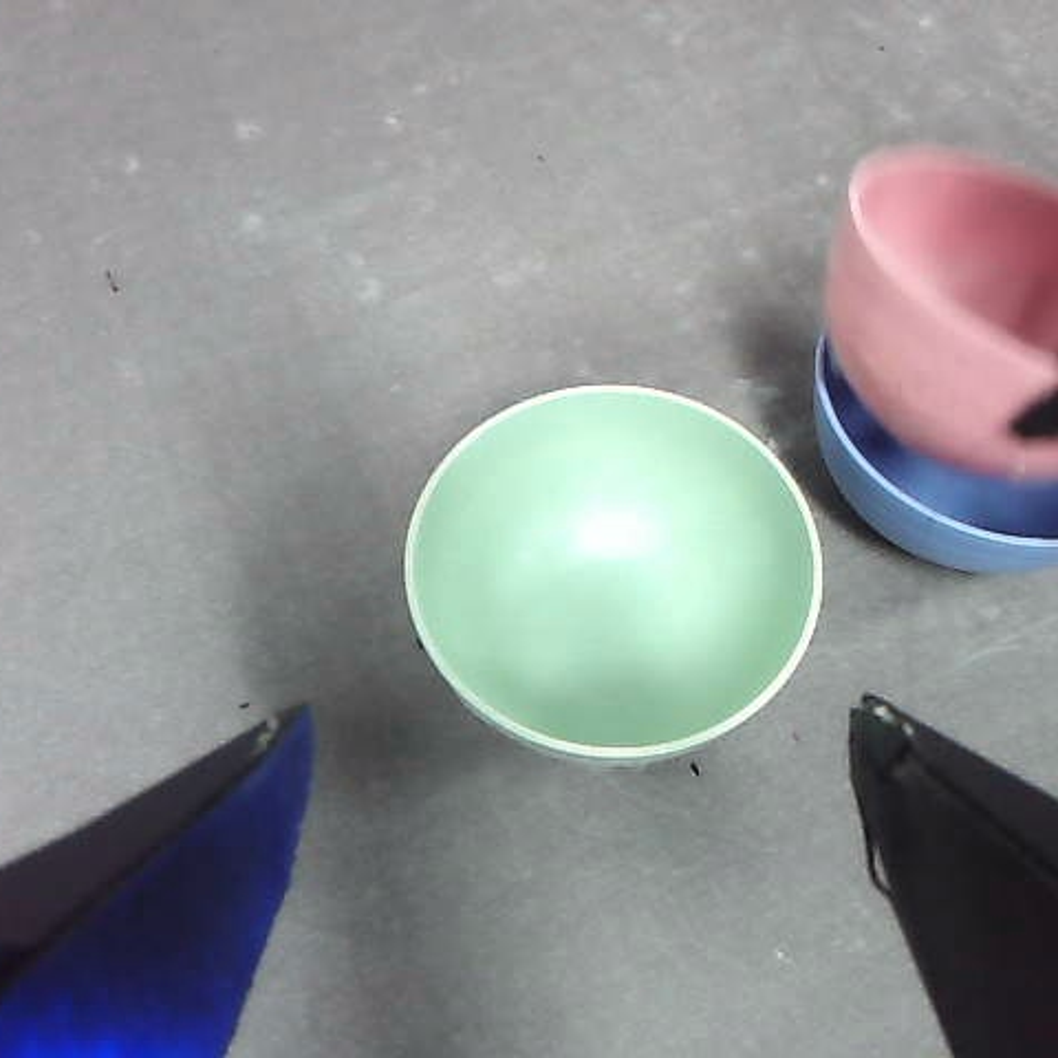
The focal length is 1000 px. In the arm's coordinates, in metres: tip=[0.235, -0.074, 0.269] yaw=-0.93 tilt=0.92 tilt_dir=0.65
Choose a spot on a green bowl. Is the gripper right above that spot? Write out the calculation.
Green bowl: pixel (613, 549)
Spot straight below the gripper: (595, 1003)
Error right in the picture ≈ 0.010 m
Error up in the picture ≈ 0.175 m
Picture right, in the arm's axes = (cos(yaw), sin(yaw)) = (cos(-0.93), sin(-0.93)) = (0.598, -0.802)
Picture up, in the arm's axes = (-sin(yaw), cos(yaw)) = (0.802, 0.598)
Move = error right × picture right + error up × picture up = 0.010 × (0.598, -0.802) + 0.175 × (0.802, 0.598) = (0.146, 0.097) m
New position = tip + move = (0.235, -0.074) + (0.146, 0.097) = (0.381, 0.023) m
Length of the move = √(0.146² + 0.097²) = 0.175 m
Lined up (within 0.02 m)? 0.175 ≥ 0.02, so no
